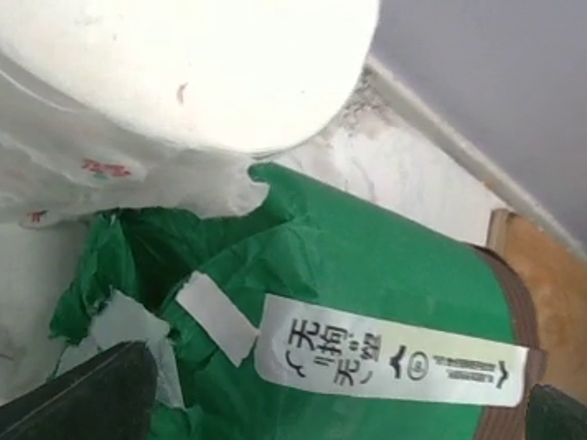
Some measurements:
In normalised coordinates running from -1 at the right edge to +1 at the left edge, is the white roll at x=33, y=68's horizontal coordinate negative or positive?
positive

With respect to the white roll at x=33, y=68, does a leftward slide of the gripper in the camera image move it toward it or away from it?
toward it

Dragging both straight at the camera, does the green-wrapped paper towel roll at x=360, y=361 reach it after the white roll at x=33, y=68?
yes

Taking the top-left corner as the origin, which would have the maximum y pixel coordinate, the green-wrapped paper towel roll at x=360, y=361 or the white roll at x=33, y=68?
the green-wrapped paper towel roll

